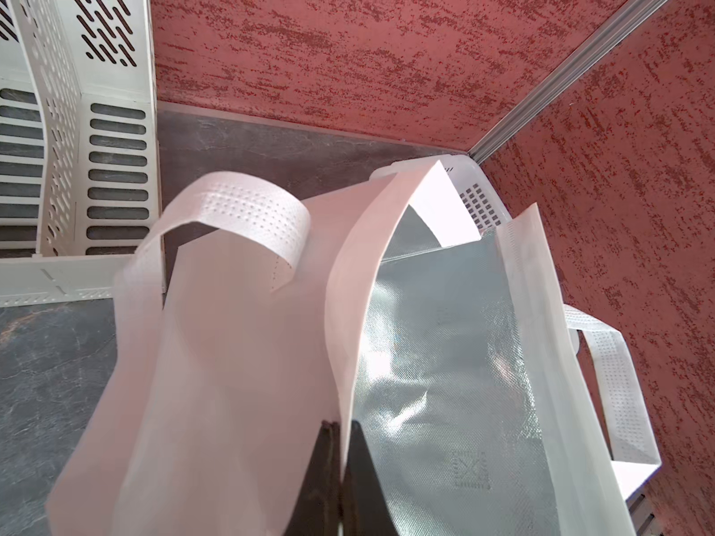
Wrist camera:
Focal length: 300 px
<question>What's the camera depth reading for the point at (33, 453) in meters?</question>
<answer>Maybe 0.235 meters.</answer>
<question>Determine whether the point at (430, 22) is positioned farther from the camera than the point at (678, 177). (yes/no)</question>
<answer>no</answer>
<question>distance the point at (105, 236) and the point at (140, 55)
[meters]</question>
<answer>0.205 meters or so.</answer>
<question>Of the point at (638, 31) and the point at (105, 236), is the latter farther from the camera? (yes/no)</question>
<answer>no</answer>
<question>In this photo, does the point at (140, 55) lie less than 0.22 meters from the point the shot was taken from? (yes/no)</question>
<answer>no</answer>
